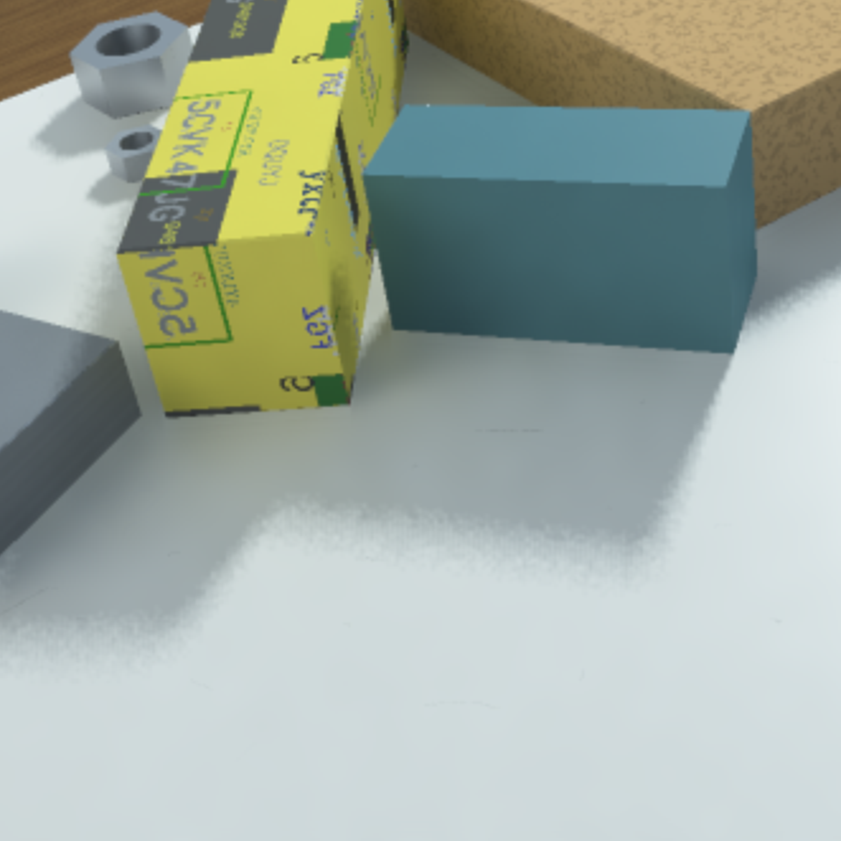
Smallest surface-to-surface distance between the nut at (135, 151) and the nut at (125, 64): 0.03 m
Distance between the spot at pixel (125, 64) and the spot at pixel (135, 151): 0.05 m
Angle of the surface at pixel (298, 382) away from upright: 0°
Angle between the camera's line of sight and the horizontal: 39°
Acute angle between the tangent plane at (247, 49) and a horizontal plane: 0°
